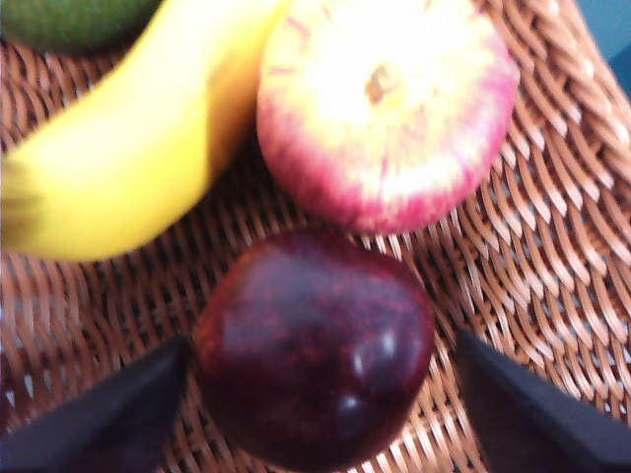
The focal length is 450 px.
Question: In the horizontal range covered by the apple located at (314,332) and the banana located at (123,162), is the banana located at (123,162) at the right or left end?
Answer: left

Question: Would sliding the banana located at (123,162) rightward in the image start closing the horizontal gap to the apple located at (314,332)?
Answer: yes

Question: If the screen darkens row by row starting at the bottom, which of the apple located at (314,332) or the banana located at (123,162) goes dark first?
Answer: the apple

